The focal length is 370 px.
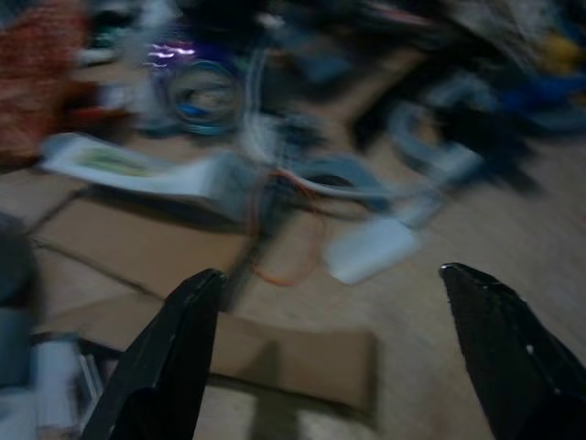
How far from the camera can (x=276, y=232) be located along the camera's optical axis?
0.196m

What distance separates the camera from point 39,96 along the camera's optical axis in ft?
0.853

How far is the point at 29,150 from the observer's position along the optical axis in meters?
0.255

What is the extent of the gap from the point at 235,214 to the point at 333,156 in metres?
0.071

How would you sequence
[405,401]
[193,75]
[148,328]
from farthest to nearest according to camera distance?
[193,75]
[405,401]
[148,328]

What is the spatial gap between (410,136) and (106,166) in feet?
0.582

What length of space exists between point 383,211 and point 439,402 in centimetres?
9.4

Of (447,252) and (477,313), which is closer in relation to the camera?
(477,313)

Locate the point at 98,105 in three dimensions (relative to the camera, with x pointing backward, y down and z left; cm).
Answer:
(-27.6, -8.7, 14.7)

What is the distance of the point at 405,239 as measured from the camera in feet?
0.604

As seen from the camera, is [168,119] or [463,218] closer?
[463,218]

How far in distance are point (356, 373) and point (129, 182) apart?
146mm

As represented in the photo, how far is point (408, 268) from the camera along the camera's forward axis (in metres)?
0.175

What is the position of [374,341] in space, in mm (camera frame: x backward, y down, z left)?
(-151, 48, -31)

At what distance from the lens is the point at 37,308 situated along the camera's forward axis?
18.6 centimetres

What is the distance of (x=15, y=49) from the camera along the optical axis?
26.0 cm

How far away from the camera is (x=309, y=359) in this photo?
0.144 metres

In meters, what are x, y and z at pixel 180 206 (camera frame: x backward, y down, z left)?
(-0.208, -0.009, 0.065)

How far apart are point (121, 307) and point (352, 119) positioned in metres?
0.175

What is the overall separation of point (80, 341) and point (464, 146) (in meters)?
0.216

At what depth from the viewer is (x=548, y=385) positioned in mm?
66

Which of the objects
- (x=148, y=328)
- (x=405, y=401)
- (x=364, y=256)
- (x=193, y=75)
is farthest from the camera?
(x=193, y=75)

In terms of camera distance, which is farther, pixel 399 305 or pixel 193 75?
pixel 193 75
